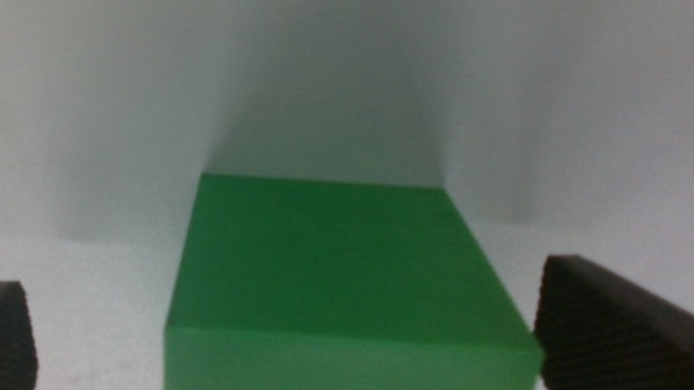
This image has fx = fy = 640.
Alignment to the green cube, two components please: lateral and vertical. 0.008 metres right and 0.017 metres up, then it's aligned.
